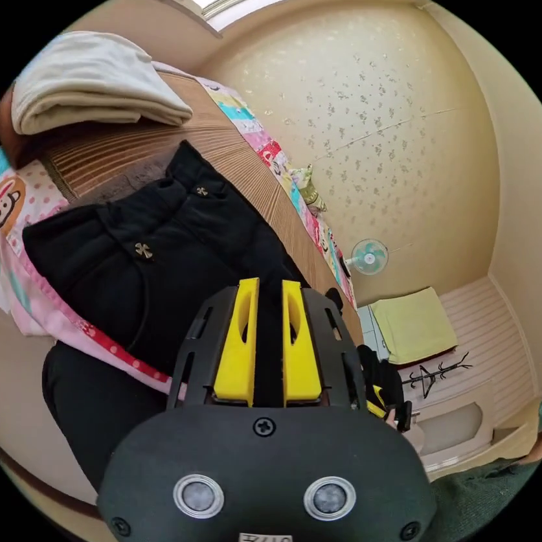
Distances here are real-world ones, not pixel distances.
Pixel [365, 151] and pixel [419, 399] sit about 12 feet from each other.
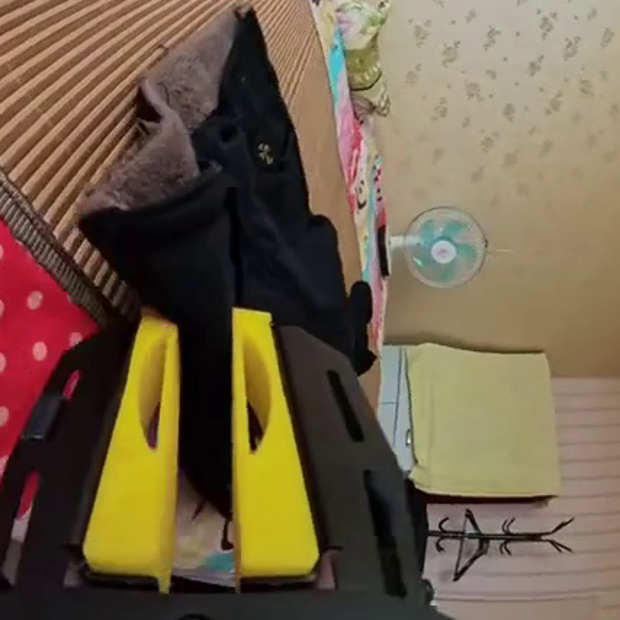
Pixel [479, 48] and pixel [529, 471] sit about 10 feet from each other.
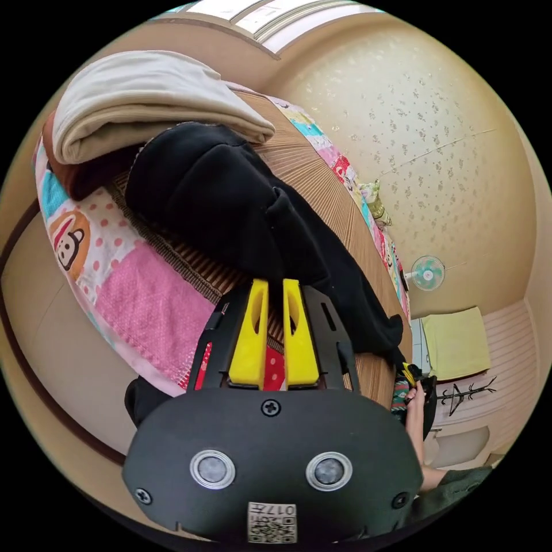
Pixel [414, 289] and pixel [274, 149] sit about 10 feet from each other.
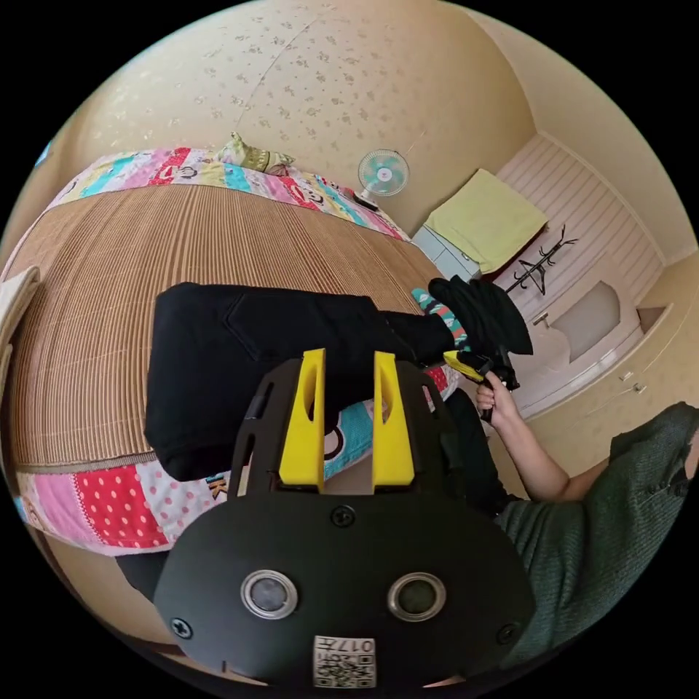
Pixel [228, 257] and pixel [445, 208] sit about 11 feet from each other.
